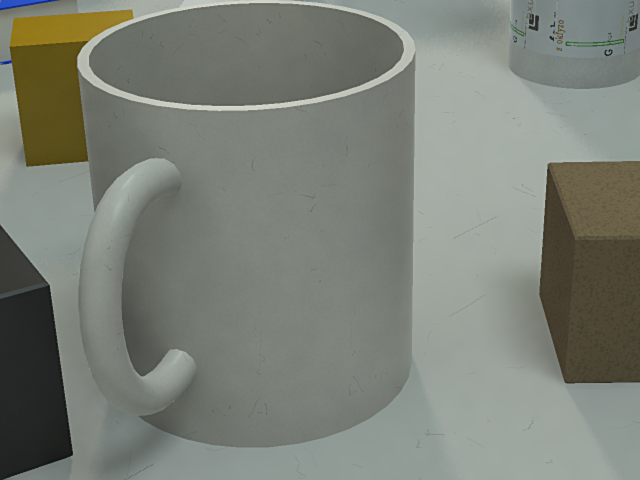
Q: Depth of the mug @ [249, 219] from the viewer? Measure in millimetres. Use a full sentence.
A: Seen from the camera, the mug @ [249, 219] lies at a depth of 316 millimeters.
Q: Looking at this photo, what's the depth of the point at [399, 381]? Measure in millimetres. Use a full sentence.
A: From the viewpoint of this photo, the point at [399, 381] is 367 millimeters away.
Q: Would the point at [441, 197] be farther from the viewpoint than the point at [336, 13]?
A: yep
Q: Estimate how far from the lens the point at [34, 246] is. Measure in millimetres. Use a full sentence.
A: The point at [34, 246] appears at a camera distance of 457 millimeters.
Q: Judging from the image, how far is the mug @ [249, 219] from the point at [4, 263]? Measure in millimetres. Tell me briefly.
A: Straight-line distance, the mug @ [249, 219] to the point at [4, 263]: 67 millimeters.
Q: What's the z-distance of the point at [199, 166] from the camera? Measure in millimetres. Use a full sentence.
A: In camera coordinates, the point at [199, 166] has a depth of 310 millimeters.
